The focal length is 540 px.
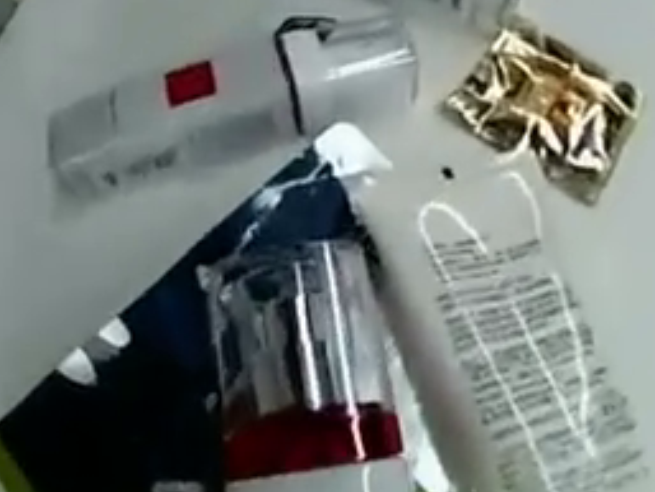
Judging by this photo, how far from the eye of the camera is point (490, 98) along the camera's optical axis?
182mm

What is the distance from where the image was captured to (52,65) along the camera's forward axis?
21.2 centimetres

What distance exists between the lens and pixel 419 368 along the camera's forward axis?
0.134 m

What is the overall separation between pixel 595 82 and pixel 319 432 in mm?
167

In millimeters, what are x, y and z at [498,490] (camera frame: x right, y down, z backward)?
(39, 56, -109)

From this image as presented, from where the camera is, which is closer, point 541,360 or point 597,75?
point 541,360

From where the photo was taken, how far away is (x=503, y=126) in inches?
6.96

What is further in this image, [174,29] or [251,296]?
[174,29]

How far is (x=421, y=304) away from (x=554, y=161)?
7.7 centimetres

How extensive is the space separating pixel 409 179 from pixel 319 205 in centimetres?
2.8

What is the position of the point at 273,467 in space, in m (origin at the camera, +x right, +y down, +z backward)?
(-0.011, 0.043, -0.097)

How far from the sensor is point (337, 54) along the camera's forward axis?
0.162m

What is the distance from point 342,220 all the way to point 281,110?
0.039 meters

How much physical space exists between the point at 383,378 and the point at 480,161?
0.090 meters

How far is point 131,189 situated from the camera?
0.573ft

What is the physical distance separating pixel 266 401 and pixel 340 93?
100 millimetres

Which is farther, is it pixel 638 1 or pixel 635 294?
pixel 638 1

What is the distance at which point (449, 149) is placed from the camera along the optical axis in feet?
0.571

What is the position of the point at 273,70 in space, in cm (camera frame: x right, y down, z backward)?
(-1.6, -5.4, -15.7)

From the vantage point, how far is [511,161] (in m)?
0.162

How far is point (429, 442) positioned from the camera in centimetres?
13.3

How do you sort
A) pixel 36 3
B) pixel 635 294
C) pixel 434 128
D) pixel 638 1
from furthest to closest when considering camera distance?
1. pixel 36 3
2. pixel 638 1
3. pixel 434 128
4. pixel 635 294

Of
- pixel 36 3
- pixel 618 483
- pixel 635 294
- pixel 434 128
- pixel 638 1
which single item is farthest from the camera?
pixel 36 3
